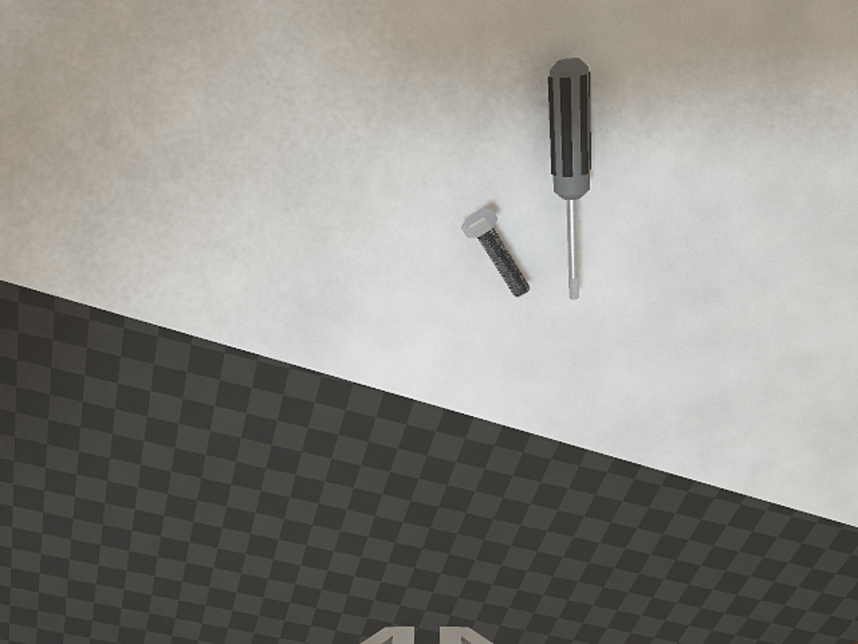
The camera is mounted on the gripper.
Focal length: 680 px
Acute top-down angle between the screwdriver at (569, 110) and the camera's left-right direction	83°
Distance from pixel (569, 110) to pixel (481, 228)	0.05 metres
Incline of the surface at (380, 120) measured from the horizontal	0°
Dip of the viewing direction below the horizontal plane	63°
